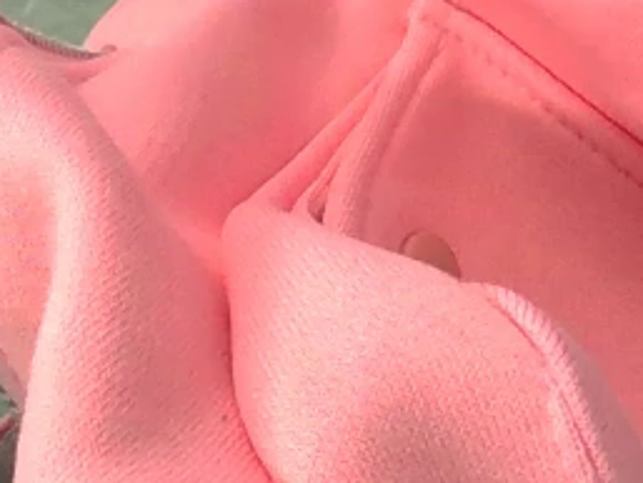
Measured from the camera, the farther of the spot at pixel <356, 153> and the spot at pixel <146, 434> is the spot at pixel <356, 153>.
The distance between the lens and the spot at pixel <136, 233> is 11.7 cm.
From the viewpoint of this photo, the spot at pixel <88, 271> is 11.2 cm away.
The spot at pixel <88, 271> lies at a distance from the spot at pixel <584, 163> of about 11.9 cm.
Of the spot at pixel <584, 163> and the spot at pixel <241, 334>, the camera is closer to the spot at pixel <241, 334>.
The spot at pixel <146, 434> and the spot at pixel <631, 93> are 11.8 cm apart.
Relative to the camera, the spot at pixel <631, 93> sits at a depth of 19.0 cm.
